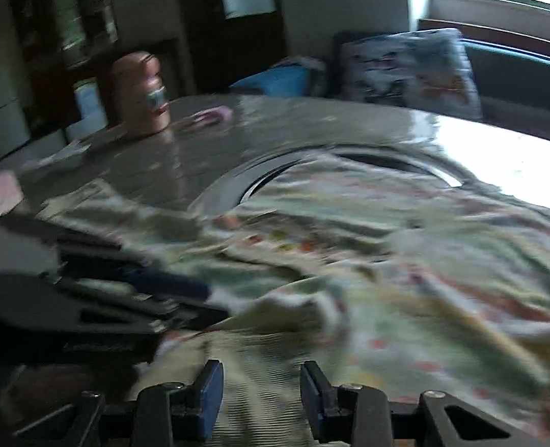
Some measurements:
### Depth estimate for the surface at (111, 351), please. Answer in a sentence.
The camera sees the surface at (111, 351) at a depth of 15.0 cm.

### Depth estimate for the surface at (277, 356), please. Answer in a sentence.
The camera sees the surface at (277, 356) at a depth of 20.6 cm.

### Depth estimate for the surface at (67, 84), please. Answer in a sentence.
The camera sees the surface at (67, 84) at a depth of 380.6 cm.

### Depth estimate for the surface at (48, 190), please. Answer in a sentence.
The camera sees the surface at (48, 190) at a depth of 52.1 cm.

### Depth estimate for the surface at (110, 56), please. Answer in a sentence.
The camera sees the surface at (110, 56) at a depth of 284.8 cm.

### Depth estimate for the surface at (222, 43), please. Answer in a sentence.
The camera sees the surface at (222, 43) at a depth of 266.4 cm.

